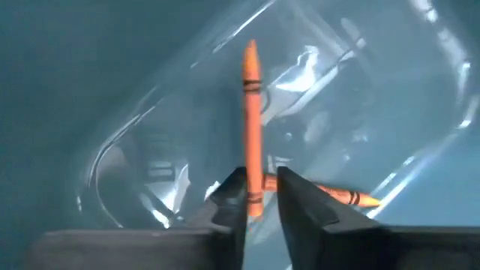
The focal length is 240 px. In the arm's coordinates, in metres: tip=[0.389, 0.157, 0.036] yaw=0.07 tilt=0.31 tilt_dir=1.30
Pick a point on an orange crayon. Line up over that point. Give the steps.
Orange crayon: at (252, 124)
Where the gripper would land: (264, 179)
Offset right in the image ≈ -0.005 m
Offset up in the image ≈ 0.024 m
Image right, in the arm's axes = (cos(yaw), sin(yaw)) = (cos(0.07), sin(0.07)) = (0.998, 0.070)
Image up, in the arm's axes = (-sin(yaw), cos(yaw)) = (-0.070, 0.998)
Move = offset right · image right + offset up · image up = -0.005 · (0.998, 0.070) + 0.024 · (-0.070, 0.998) = (-0.007, 0.024) m
New position = tip + move = (0.389, 0.157) + (-0.007, 0.024) = (0.382, 0.181) m
Distance to move = √((-0.007)² + 0.024²) = 0.025 m
Lined up before the move (within 0.02 m)? 0.025 ≥ 0.02, so no
